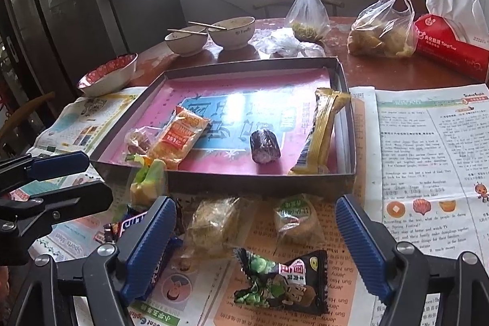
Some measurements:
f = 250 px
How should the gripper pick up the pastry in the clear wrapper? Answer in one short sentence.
Grip it gently around the sides so that it doesn't get crushed.

Q: distance between the box at column 260, row 179 and the newspaper at column 453, row 157 (inches)? Just the number.
8.7

Estimate depth: the newspaper at column 453, row 157. In inches, please. Just the number.
8.4

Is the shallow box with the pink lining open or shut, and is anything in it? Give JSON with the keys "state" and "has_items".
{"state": "open", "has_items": true}

How far away does the round green-labelled pastry at column 296, row 215 sit from the point where this was shot (inches)? Just the number.
7.2

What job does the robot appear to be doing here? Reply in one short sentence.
It seems to be moving packaged snacks between the table and a shallow box.

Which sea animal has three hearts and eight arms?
An octopus

Can you estimate how wide the round green-labelled pastry at column 296, row 215 actually is (inches)? Just the number.
1.3

